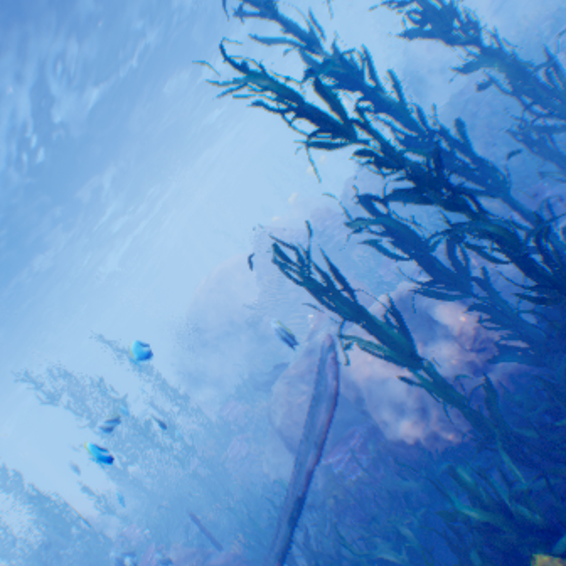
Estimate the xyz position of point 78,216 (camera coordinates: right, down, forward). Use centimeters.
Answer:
(-1117, -361, 2775)

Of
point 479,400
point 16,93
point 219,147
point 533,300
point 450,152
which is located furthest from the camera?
point 219,147

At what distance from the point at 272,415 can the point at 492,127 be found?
10469mm

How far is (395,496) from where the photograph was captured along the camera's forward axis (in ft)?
28.8

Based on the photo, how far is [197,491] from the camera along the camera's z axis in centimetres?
1989

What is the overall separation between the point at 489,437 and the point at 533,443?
51 centimetres

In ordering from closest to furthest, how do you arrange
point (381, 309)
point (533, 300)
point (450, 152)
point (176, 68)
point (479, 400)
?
point (533, 300) < point (450, 152) < point (479, 400) < point (381, 309) < point (176, 68)

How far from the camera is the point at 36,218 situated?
22.7 metres

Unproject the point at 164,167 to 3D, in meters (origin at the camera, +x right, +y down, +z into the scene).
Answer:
(-8.58, -8.15, 37.29)

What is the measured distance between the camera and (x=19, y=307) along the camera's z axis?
96.6 feet

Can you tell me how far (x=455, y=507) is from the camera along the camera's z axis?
6.16 meters

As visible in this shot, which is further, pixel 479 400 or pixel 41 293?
pixel 41 293

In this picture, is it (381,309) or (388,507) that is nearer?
(388,507)

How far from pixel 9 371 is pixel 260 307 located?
2546 cm

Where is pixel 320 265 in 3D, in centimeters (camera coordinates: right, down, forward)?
(128, -68, 2166)

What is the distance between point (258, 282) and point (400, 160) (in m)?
19.1

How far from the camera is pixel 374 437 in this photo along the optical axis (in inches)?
396

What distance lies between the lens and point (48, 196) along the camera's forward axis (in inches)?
874

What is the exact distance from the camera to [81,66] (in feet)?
56.9

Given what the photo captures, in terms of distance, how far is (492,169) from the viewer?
8021 mm

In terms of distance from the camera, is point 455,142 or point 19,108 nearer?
point 455,142

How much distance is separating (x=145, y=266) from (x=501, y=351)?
59.2 m

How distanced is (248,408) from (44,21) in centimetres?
1411
